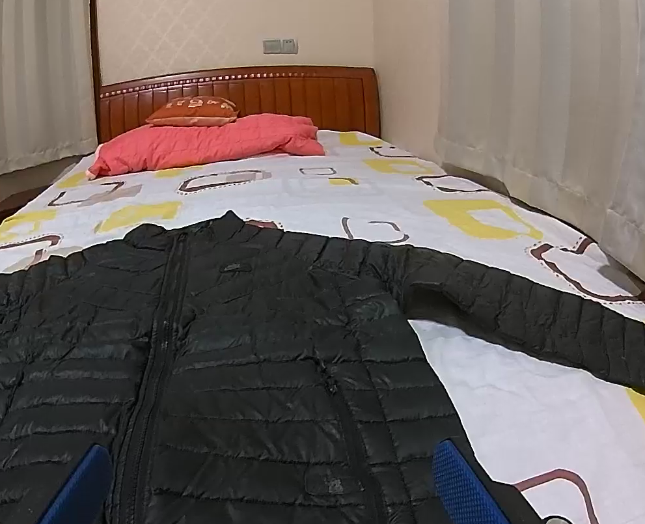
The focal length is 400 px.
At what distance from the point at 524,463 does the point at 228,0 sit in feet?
6.83

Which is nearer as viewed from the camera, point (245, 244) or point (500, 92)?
point (245, 244)

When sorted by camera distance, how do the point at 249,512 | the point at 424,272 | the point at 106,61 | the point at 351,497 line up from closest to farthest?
the point at 249,512 → the point at 351,497 → the point at 424,272 → the point at 106,61

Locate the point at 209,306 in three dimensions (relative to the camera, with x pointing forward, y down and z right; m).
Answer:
(0.452, 0.050, -0.131)

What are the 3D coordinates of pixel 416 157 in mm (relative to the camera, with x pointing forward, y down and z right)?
(1510, -418, 372)

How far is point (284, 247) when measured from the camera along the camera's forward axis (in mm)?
601

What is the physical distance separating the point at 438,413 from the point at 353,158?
121.5cm

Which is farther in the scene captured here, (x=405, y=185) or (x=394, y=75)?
(x=394, y=75)

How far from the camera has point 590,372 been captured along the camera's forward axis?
1.182ft

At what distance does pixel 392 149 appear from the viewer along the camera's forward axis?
64.72 inches

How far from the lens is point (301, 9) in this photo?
5.648ft

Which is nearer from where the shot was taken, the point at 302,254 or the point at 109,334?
the point at 109,334

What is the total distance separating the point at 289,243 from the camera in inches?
24.26

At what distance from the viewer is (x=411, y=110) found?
1.58m

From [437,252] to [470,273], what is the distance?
59mm

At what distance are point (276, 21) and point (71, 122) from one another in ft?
3.60

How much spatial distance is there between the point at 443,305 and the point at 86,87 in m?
1.84

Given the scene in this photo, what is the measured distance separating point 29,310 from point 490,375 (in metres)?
0.54

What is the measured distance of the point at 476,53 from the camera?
95.4 cm

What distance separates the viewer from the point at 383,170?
1.22 metres

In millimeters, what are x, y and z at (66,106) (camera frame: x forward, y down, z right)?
(1547, -820, -1182)

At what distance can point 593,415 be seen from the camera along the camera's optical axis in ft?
1.01

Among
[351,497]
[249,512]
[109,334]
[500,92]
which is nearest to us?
[249,512]
